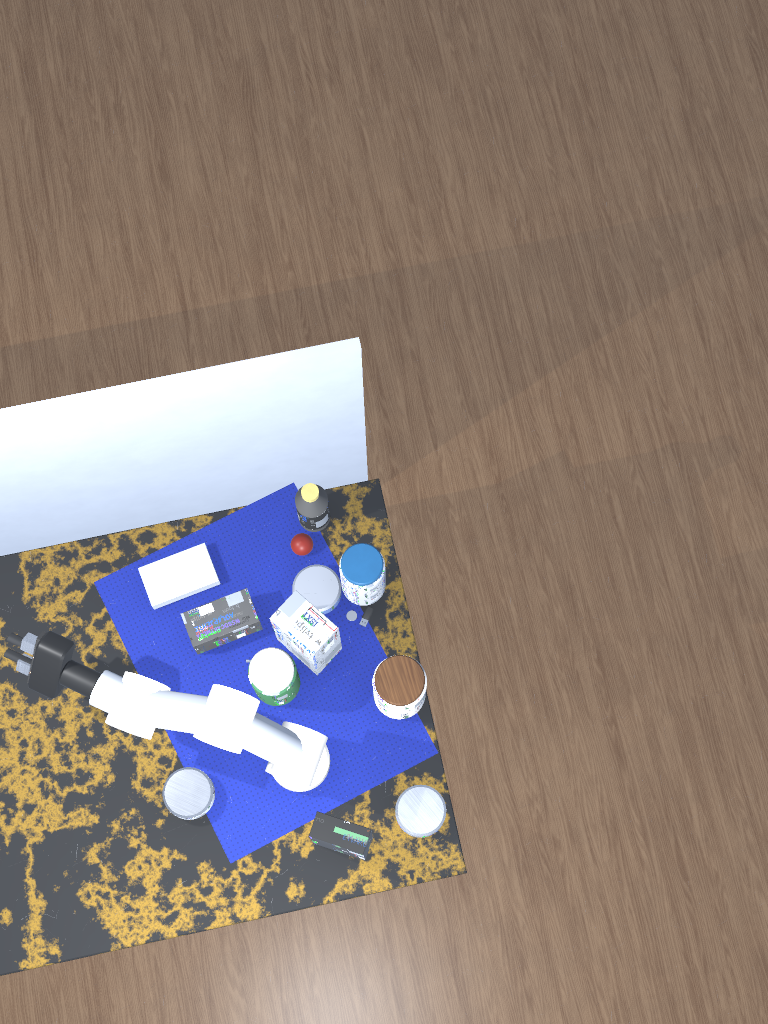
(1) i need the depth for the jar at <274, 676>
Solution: About 2.50 m
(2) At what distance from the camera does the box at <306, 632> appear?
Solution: About 2.47 m
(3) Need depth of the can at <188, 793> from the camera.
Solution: About 2.54 m
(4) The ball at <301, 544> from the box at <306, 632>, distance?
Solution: About 0.23 m
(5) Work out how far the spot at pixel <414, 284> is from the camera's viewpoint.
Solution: About 3.63 m
